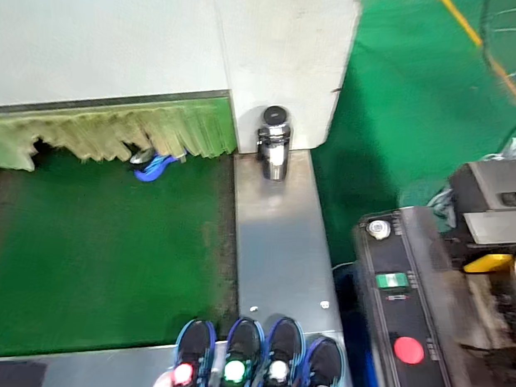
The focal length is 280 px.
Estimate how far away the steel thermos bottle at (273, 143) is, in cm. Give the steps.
Edge pixels: (275, 105), (272, 180)
Physical size ~ 20.4 cm
Size in pixels = sqrt((275 - 272)**2 + (180 - 105)**2) = 75 px
Depth = focal length * physical size / size in pixels = 280 * 20.4 / 75 = 76.2 cm
